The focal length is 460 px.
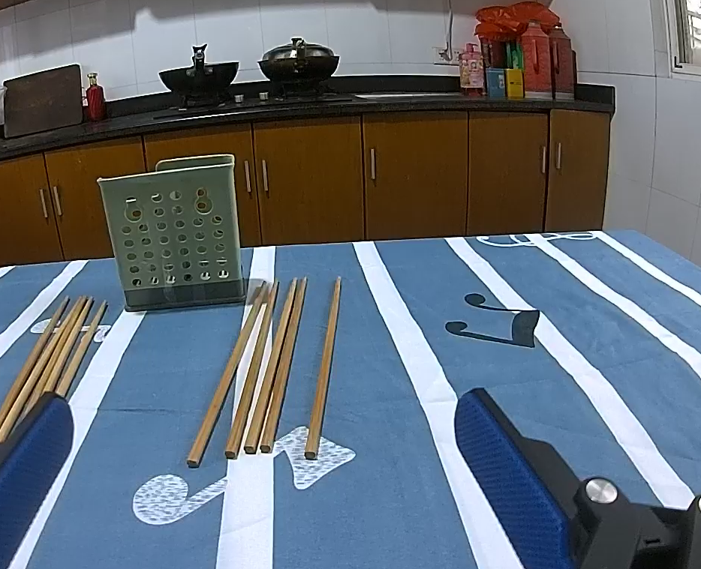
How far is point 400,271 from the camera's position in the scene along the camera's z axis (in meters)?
0.536

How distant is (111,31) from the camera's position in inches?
64.79

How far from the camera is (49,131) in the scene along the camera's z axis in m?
1.646

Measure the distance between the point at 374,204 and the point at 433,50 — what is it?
956mm

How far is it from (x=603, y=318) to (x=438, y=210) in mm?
1340

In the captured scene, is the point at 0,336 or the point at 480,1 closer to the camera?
the point at 0,336

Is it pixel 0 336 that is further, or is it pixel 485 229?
pixel 485 229

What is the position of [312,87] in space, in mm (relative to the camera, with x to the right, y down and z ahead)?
(-130, -781, 1714)

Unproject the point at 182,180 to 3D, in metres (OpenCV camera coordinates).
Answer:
(-0.153, -0.096, 0.396)

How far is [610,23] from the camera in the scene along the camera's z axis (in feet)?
5.089

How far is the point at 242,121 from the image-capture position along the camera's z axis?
1.442m

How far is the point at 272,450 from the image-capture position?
274mm

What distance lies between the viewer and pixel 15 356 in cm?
34.6

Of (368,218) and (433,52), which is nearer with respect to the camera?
(368,218)

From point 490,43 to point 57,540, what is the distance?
233.3 cm

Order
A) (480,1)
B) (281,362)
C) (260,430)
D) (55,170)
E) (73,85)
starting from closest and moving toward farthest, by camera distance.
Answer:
(260,430)
(281,362)
(55,170)
(73,85)
(480,1)

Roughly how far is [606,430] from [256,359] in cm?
27.6

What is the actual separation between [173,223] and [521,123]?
1612mm

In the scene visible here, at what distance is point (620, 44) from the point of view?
1.540 metres

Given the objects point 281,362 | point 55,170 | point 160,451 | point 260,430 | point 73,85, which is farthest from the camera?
point 73,85

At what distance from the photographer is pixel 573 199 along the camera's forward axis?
6.032ft

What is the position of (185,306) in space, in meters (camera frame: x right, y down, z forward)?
(-0.168, 0.023, 0.451)

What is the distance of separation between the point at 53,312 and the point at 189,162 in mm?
225
